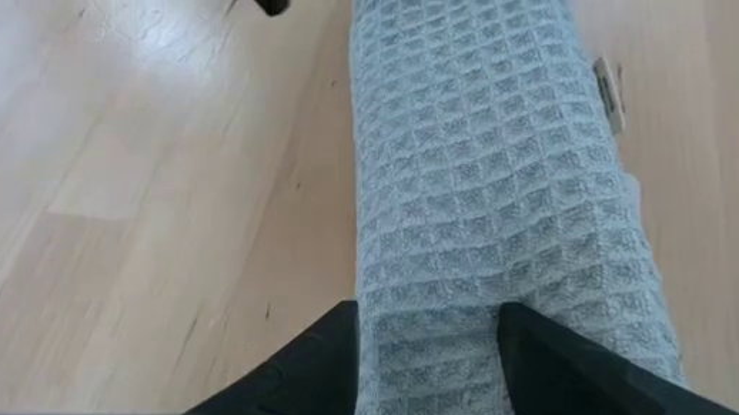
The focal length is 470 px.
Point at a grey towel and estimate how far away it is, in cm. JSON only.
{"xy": [498, 214], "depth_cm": 11.7}
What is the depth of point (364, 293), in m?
0.119
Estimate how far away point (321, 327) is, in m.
0.093
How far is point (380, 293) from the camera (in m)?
0.117
